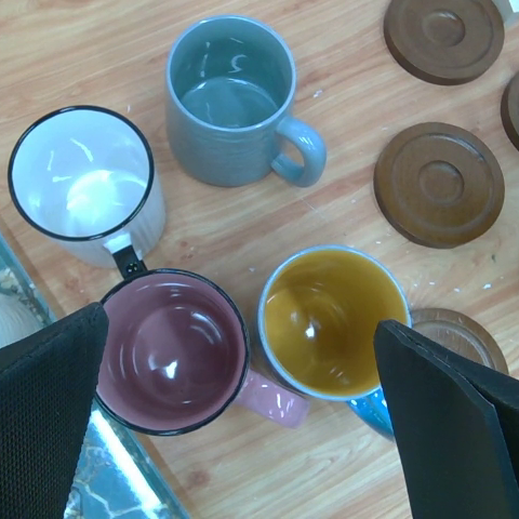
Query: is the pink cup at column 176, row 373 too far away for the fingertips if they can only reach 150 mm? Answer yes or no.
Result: Yes.
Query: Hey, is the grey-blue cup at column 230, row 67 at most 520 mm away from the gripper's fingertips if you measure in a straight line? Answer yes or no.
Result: Yes.
